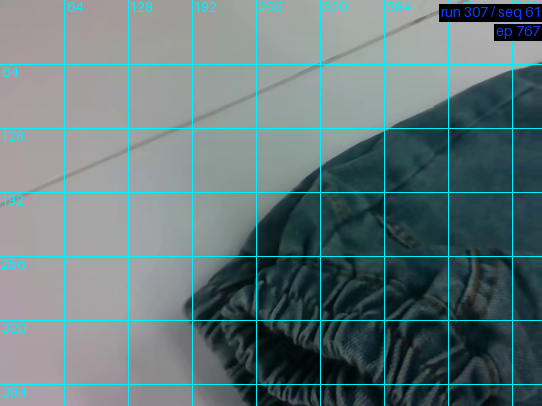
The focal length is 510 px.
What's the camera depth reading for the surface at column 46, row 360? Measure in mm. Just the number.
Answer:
239
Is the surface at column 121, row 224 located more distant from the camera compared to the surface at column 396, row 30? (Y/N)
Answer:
N
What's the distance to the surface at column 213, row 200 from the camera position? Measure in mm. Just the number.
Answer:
301
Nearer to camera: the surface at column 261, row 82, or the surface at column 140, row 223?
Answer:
surface at column 140, row 223
